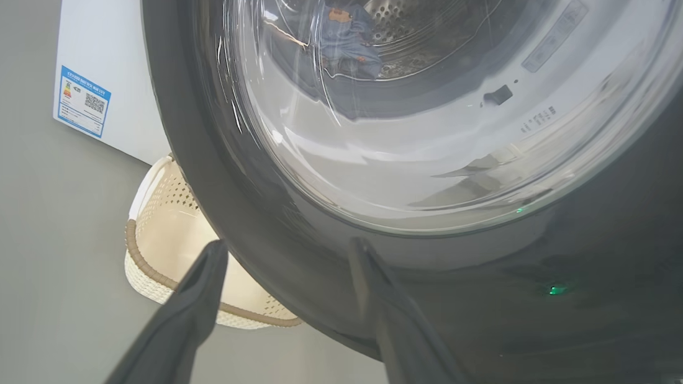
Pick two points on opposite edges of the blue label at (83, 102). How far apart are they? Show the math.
Physical span ≈ 7.6 cm
Edges: (58, 97), (107, 107)
Span in the image = √((107 - 58)² + (107 - 97)²) = 50 px
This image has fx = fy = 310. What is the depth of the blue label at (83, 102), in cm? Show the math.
Depth = focal length × physical span / span in the image = 310 × 7.6 / 50 = 47.1 cm
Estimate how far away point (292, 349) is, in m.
0.53
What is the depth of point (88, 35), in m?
0.35
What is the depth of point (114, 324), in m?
0.39
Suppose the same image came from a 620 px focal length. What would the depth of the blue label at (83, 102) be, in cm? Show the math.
Depth = focal length × physical span / span in the image = 620 × 7.6 / 50 = 94.2 cm
